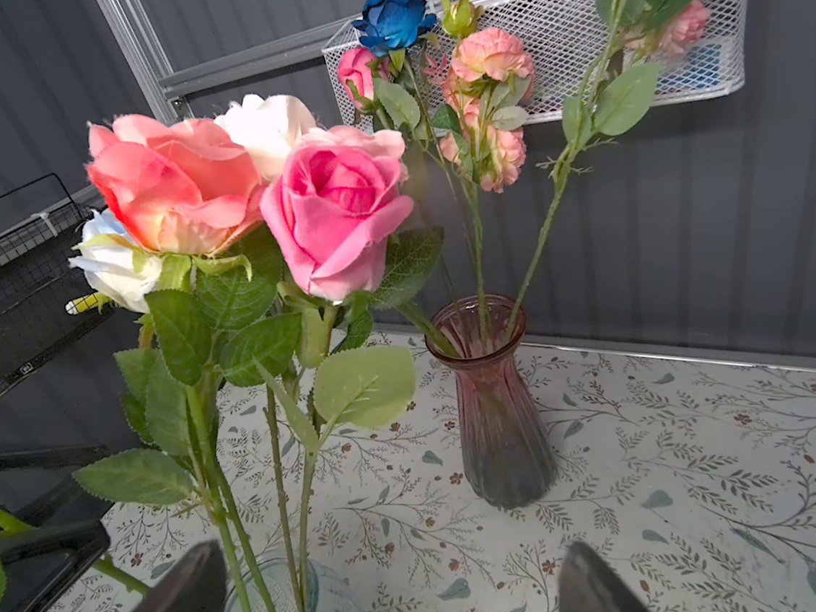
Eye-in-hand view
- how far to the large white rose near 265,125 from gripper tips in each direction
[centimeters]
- 5.6 cm to the left, 5.1 cm up and 17.3 cm forward.
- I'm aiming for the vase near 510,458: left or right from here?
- Pretty sure it's right.
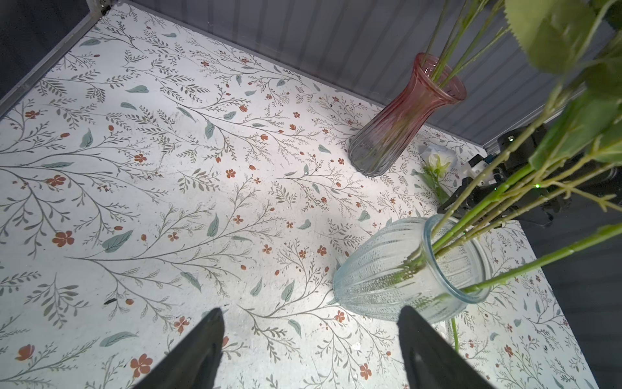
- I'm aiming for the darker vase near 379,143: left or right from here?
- Pretty sure it's right.
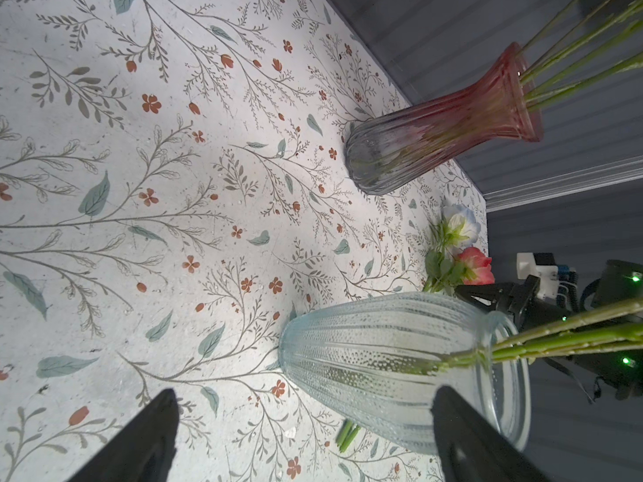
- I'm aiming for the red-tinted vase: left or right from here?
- Pretty sure it's right.
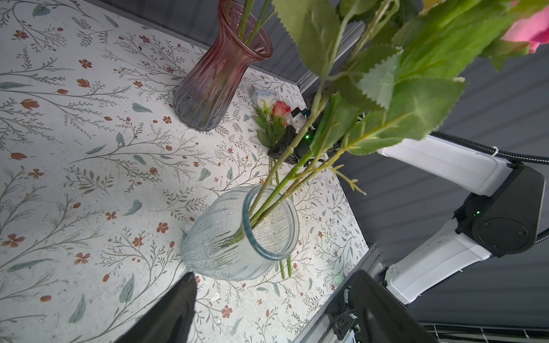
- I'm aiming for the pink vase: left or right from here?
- Pretty sure it's left.
